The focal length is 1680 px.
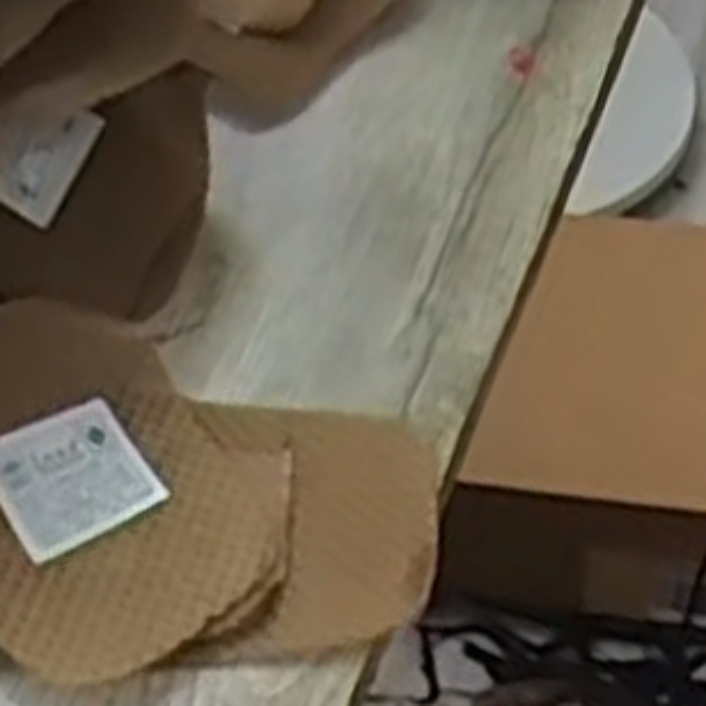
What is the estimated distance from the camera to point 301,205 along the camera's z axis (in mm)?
603

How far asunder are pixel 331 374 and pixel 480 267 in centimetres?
7.0

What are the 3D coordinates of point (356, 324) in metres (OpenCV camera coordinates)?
(0.001, -0.010, 0.565)

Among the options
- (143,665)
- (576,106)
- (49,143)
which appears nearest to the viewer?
(143,665)

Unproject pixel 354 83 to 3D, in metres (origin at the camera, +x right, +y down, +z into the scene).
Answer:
(0.000, -0.104, 0.645)

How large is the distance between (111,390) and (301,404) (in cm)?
6.0

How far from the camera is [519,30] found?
657 millimetres

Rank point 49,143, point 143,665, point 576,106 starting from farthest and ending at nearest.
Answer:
point 576,106
point 49,143
point 143,665

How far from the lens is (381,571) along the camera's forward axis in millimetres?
491

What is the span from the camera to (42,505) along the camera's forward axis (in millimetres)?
498

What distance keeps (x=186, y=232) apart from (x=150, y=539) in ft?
0.45

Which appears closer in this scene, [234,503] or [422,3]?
[234,503]

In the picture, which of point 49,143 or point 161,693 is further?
point 49,143

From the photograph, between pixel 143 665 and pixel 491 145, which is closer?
pixel 143 665

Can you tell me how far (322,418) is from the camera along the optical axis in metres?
0.53

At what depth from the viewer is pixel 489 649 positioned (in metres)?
1.10

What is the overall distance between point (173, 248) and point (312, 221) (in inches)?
1.99

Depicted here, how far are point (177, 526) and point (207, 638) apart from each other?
3.8cm

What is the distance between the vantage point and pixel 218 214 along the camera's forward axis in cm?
60.1

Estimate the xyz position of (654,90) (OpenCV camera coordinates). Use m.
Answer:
(0.261, -0.227, 1.444)

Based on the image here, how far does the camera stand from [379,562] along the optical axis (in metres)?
0.49

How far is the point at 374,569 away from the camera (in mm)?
492

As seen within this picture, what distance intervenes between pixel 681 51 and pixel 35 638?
1.10m
